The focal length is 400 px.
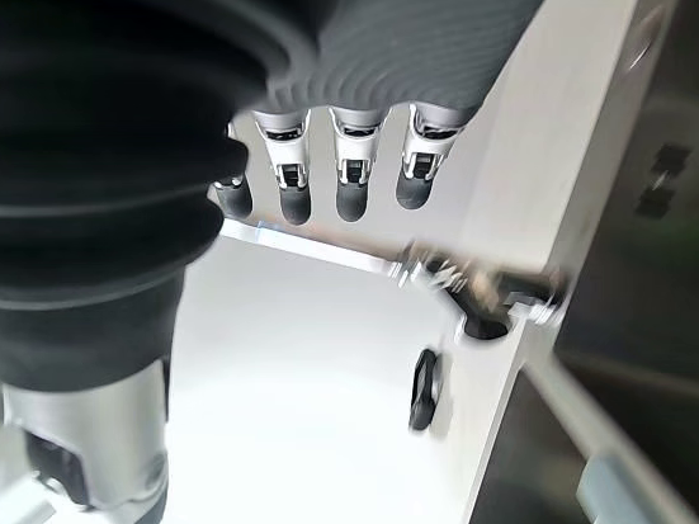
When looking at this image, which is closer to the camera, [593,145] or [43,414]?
[43,414]

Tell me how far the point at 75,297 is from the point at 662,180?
38.3 cm

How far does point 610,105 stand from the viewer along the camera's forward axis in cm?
34.6

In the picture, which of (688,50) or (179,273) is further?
(688,50)

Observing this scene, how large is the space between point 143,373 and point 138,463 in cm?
2.2

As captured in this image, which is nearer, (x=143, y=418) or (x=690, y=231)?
(x=143, y=418)

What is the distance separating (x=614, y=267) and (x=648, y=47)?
161mm

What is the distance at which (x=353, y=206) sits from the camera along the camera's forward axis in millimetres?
196

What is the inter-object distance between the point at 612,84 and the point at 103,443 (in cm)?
42.4

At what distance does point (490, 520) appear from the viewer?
17.23 inches

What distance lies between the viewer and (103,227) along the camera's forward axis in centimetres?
5.2

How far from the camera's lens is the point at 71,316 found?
5.4 centimetres

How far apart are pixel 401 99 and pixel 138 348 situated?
0.078 meters

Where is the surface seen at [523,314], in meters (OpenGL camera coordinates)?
(0.147, -0.045, -0.354)

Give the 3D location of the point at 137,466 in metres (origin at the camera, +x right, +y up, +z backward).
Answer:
(-0.042, -0.040, -0.075)

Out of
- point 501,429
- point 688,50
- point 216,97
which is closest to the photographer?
point 216,97

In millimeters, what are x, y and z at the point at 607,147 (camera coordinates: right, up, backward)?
(204, 90, -339)

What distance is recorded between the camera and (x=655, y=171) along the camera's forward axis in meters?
0.317

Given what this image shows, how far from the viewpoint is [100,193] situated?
0.157ft

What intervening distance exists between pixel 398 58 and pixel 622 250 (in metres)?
0.321

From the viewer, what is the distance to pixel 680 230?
0.321 m

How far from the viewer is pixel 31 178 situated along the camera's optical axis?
43 millimetres

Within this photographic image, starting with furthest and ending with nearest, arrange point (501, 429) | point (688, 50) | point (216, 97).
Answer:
point (501, 429) > point (688, 50) > point (216, 97)
